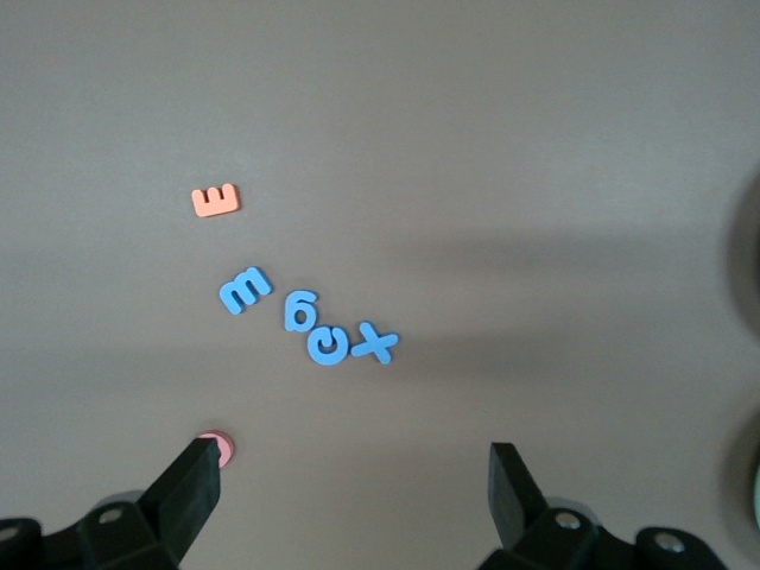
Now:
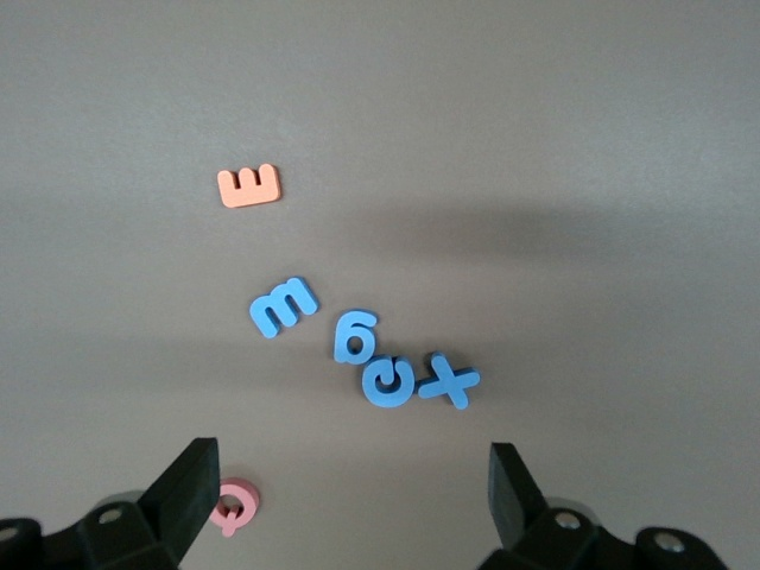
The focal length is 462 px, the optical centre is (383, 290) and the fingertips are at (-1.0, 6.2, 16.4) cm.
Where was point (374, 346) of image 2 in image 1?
[315, 317]
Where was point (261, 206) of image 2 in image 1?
[225, 214]
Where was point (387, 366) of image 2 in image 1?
[326, 332]
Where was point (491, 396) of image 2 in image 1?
[408, 353]
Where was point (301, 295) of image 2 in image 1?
[257, 280]
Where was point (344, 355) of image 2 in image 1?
[293, 325]
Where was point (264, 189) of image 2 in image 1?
[226, 202]
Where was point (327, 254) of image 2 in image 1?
[278, 249]
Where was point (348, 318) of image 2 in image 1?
[294, 296]
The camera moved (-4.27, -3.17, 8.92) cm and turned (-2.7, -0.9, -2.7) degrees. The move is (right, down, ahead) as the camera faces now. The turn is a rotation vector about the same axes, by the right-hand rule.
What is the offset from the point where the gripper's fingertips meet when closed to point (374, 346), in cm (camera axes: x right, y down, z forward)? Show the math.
Match in image 1: (315, 317)
Lens distortion: small
With the camera's turn undone = (315, 317) rotated by (2.7, 0.9, 2.7) degrees = (322, 292)
Shift in y = 292 - 346 = -54 px
Pixels from centre = 292 - 290 = 2 px
Depth = (focal length * move down - pixels from centre * move ahead) / shift = (462 * (-3.17) - 2 * 8.92) / (-54) = (-1464.54 - 17.84) / (-54) = -1482.38 / (-54) = 27.5 cm
Right of the camera = (x - centre x) * depth / focal length = (374 - 383) * 27.5 / 462 = -0.5 cm
Down from the camera = (y - centre y) * depth / focal length = (346 - 290) * 27.5 / 462 = 3.3 cm
From the fingertips = (right, down, depth) - fingertips = (-0.5, 3.3, 27.5) - (-1.0, 6.2, 16.4) = (0.5, -2.9, 11.1) cm
Would the fingertips close on that exact spot? no
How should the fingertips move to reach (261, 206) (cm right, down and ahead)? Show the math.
Match in image 1: (225, 214)
Lens distortion: small
With the camera's turn undone = (225, 214) rotated by (2.7, 0.9, 2.7) degrees = (236, 185)
Shift in x = 236 - 261 = -25 px
Pixels from centre = 236 - 383 = -147 px
Depth = (focal length * move right - pixels from centre * move ahead) / shift = (462 * (-4.27) - (-147) * 8.92) / (-25) = (-1972.74 - (-1311.24)) / (-25) = -661.5 / (-25) = 26.5 cm
Right of the camera = (x - centre x) * depth / focal length = (261 - 383) * 26.5 / 462 = -7.0 cm
Down from the camera = (y - centre y) * depth / focal length = (206 - 290) * 26.5 / 462 = -4.8 cm
From the fingertips = (right, down, depth) - fingertips = (-7.0, -4.8, 26.5) - (-1.0, 6.2, 16.4) = (-6.0, -11.0, 10.1) cm
Would the fingertips close on that exact spot? no
